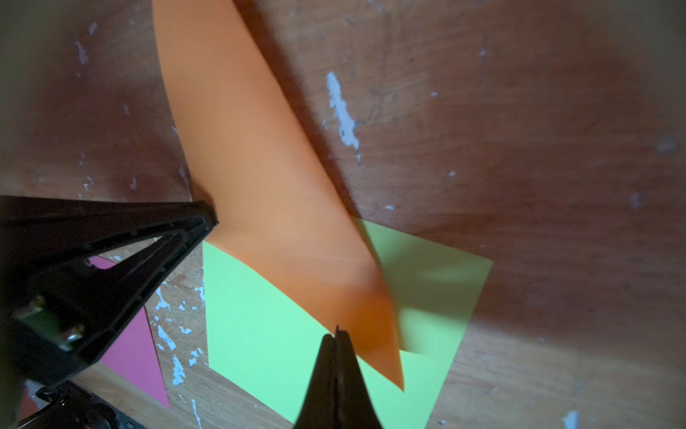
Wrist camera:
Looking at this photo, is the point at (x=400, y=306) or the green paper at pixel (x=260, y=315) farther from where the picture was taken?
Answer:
The green paper at pixel (x=260, y=315)
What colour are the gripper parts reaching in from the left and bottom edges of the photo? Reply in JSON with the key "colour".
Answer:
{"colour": "black"}
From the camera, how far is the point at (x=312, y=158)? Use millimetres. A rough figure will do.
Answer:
104 millimeters
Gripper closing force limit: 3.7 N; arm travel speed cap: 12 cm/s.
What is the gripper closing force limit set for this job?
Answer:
The gripper closing force limit is 3.7 N.
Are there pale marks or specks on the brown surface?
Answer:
Yes, pale marks and specks are scattered across the brown surface.
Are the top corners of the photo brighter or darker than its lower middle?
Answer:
Darker
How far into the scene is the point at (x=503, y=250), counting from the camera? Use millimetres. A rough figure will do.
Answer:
84 millimeters
